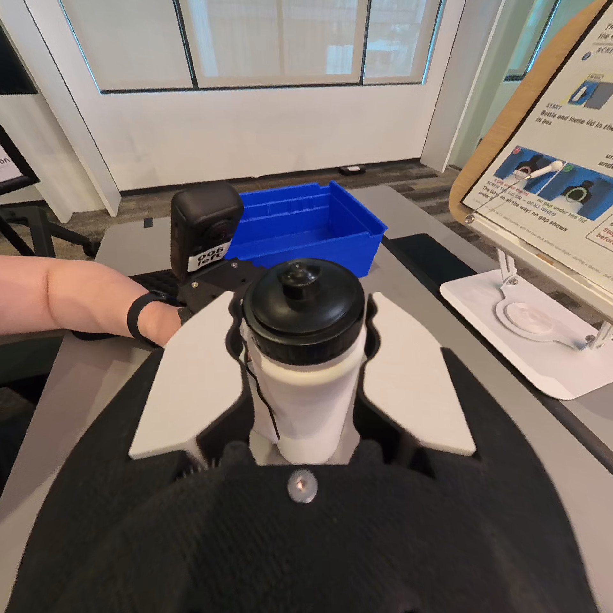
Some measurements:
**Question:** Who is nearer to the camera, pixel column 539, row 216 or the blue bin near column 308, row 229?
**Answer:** pixel column 539, row 216

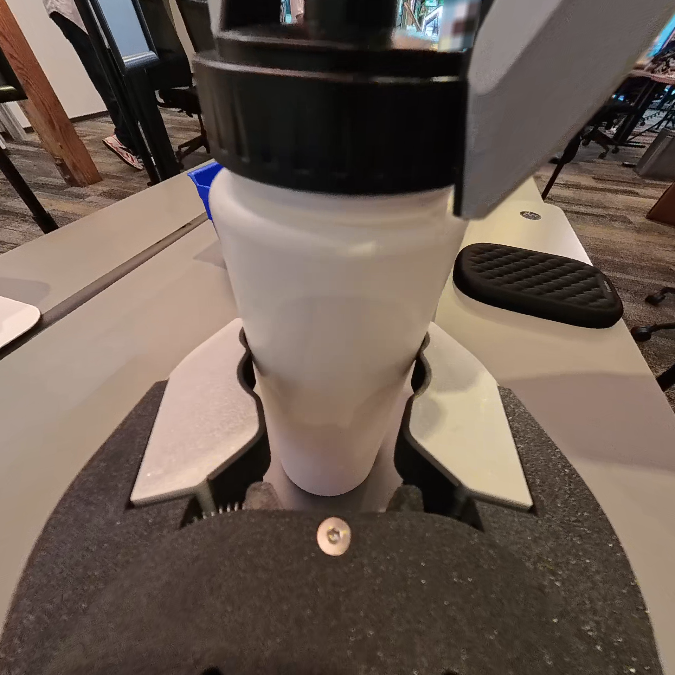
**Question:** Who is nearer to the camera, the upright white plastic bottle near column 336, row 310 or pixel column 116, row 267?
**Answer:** the upright white plastic bottle near column 336, row 310

